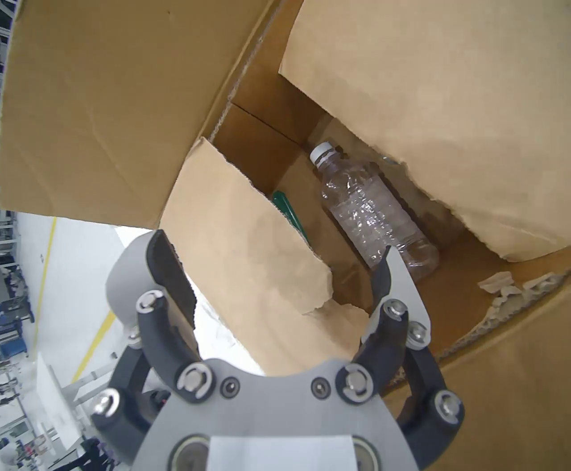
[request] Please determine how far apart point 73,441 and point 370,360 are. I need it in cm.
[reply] 216.7 centimetres.
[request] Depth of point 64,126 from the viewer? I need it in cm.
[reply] 13.8 centimetres.
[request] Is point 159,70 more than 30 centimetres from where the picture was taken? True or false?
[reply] False.
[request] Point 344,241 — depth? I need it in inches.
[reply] 11.3 inches.
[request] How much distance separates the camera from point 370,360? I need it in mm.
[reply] 65 millimetres.
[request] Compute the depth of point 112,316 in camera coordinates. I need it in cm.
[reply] 194.3 centimetres.
